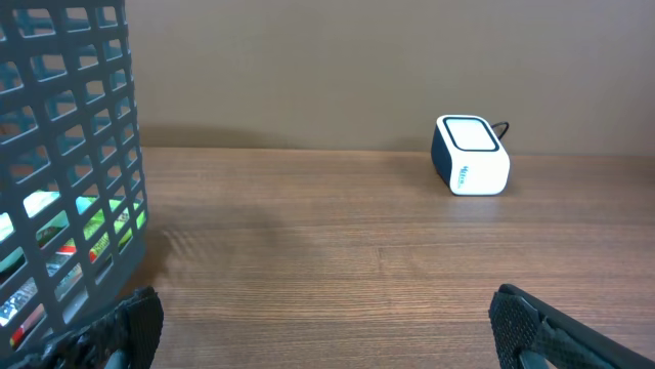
1. Can you tell how far the spot at pixel (x=72, y=65) is from the camera?
approximately 208 millimeters
2. How far into the scene is the spot at pixel (x=308, y=280), counting from the camera?
approximately 340 millimeters
3. Is it the spot at pixel (x=106, y=189) or the spot at pixel (x=30, y=284) that's closer to the camera?
the spot at pixel (x=30, y=284)
4. How far apart are the spot at pixel (x=72, y=65) and the spot at pixel (x=308, y=280) in real space, point to point?
approximately 260 millimeters
5. what depth is the spot at pixel (x=535, y=47) at
approximately 554 millimeters
6. The spot at pixel (x=356, y=341) is less than 410 millimeters from camera, true? (yes/no)
yes
7. What distance is the spot at pixel (x=542, y=327) from the camera at?
approximately 72 millimeters
